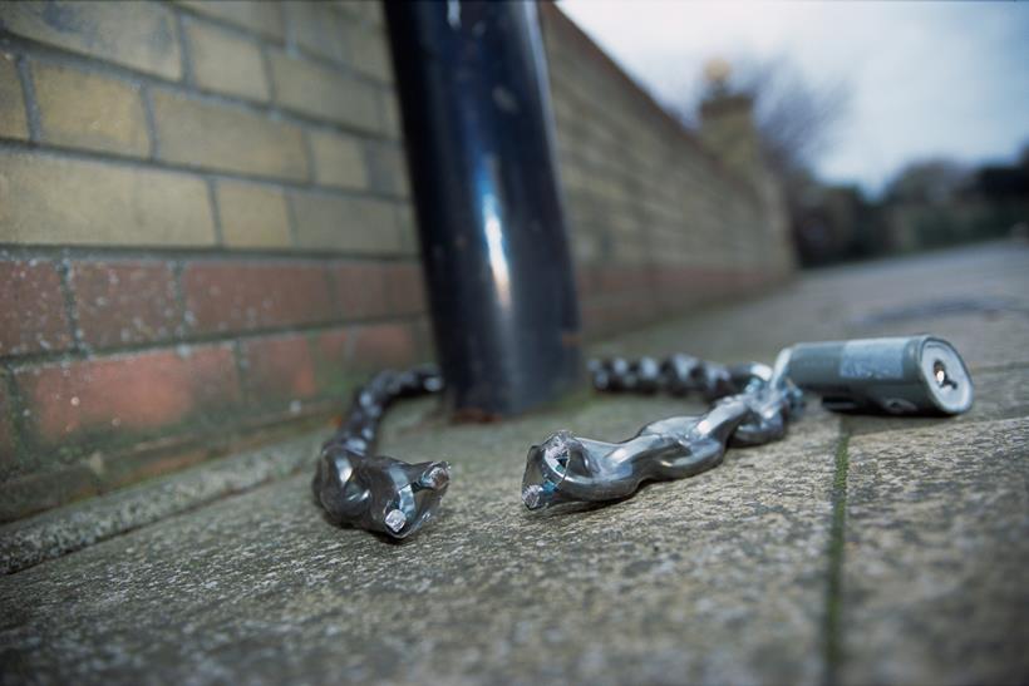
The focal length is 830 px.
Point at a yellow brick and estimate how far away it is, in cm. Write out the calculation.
Pixel: (226, 138)
Edge pixels: (154, 118), (306, 159)
Size in the image = sqrt((306 - 154)^2 + (159 - 118)^2) = 157 px
Real size ≈ 15.7 cm
Depth = focal length * real size / size in the image = 830 * 15.7 / 157 = 83.0 cm
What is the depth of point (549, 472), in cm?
51.2
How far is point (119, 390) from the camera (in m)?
0.71
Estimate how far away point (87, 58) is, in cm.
70.4
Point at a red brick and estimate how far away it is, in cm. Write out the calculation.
Pixel: (126, 393)
Edge pixels: (25, 405), (236, 375)
Size in the image = sqrt((236 - 25)^2 + (405 - 375)^2) = 213 px
Real size ≈ 18.3 cm
Depth = focal length * real size / size in the image = 830 * 18.3 / 213 = 71.3 cm
